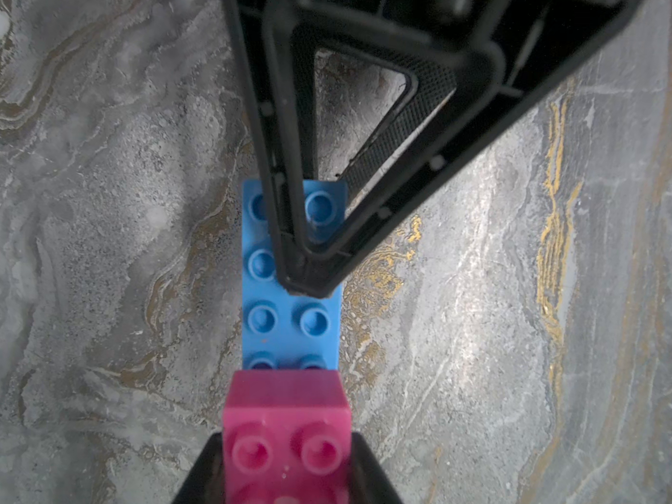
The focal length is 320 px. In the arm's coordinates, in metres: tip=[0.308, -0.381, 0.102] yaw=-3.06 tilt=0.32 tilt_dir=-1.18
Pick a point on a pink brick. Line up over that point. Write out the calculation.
Pink brick: at (287, 460)
Going straight down, the gripper lands at: (290, 452)
Error right in the picture ≈ 0.001 m
Error up in the picture ≈ 0.009 m, after correcting for the viewing angle (in raw pixels, the point is below the landing spot)
Picture right, in the arm's axes = (cos(yaw), sin(yaw)) = (cos(-3.06), sin(-3.06)) = (-0.997, -0.082)
Picture up, in the arm's axes = (-sin(yaw), cos(yaw)) = (0.082, -0.997)
Move = error right × picture right + error up × picture up = 0.001 × (-0.997, -0.082) + 0.009 × (0.082, -0.997) = (0.000, -0.009) m
New position = tip + move = (0.308, -0.381) + (0.000, -0.009) = (0.308, -0.390) m
Length of the move = √(0.000² + (-0.009)²) = 0.009 m
Lined up before the move (within 0.02 m)? 0.009 < 0.02, so yes
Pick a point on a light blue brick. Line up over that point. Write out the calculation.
Light blue brick: at (287, 325)
Going straight down, the gripper lands at: (290, 452)
Error right in the picture ≈ -0.001 m
Error up in the picture ≈ 0.033 m
Picture right, in the arm's axes = (cos(yaw), sin(yaw)) = (cos(-3.06), sin(-3.06)) = (-0.997, -0.082)
Picture up, in the arm's axes = (-sin(yaw), cos(yaw)) = (0.082, -0.997)
Move = error right × picture right + error up × picture up = -0.001 × (-0.997, -0.082) + 0.033 × (0.082, -0.997) = (0.004, -0.033) m
New position = tip + move = (0.308, -0.381) + (0.004, -0.033) = (0.312, -0.414) m
Length of the move = √(0.004² + (-0.033)²) = 0.033 m
Lined up before the move (within 0.02 m)? 0.033 ≥ 0.02, so no
